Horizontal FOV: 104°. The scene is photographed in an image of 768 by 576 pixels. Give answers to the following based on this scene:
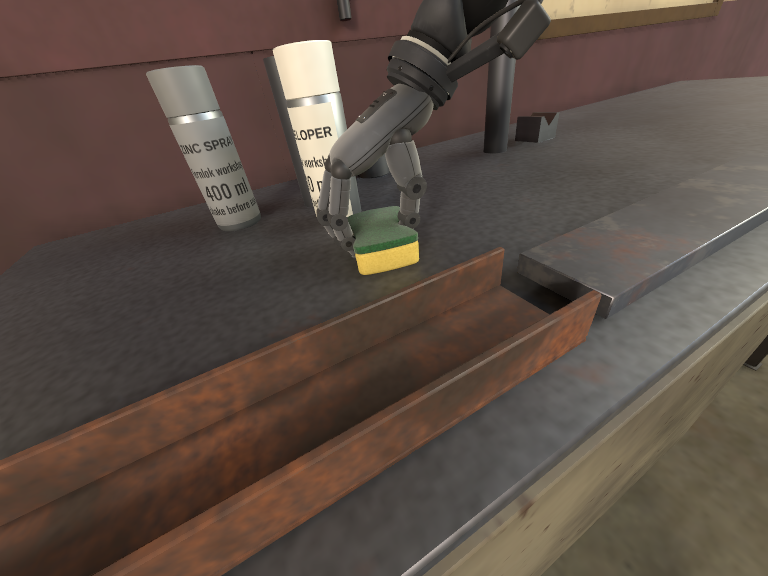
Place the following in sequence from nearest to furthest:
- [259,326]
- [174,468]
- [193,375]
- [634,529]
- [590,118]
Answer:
1. [174,468]
2. [193,375]
3. [259,326]
4. [590,118]
5. [634,529]

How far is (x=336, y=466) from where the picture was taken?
0.127m

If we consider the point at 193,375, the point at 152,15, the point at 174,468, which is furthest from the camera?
the point at 152,15

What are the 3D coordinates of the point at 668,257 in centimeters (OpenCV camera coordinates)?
(21.8, -2.3, 22.9)

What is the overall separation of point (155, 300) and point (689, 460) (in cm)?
158.3

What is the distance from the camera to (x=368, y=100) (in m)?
0.688

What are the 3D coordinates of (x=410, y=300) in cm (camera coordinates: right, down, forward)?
(1.8, 0.9, 20.8)

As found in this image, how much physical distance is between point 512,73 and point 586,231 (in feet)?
1.471

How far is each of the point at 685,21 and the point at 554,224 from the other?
57.51 inches

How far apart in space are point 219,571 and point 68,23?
2.348 ft

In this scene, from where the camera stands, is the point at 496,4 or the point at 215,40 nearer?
the point at 496,4

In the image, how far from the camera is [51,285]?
377mm

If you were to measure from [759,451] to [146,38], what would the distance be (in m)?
1.998

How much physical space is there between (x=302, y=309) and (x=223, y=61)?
1.814 feet

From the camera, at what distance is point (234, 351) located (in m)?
0.235

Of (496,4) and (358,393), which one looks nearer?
(358,393)

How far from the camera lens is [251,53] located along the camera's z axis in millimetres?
554

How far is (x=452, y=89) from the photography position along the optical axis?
0.259 meters

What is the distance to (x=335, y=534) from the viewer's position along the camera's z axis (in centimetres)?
13.1

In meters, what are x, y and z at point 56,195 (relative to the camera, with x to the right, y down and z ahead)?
(-0.567, -0.160, 0.517)

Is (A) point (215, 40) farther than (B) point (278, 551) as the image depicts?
Yes

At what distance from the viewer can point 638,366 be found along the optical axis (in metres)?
0.179

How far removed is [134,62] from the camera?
0.487m
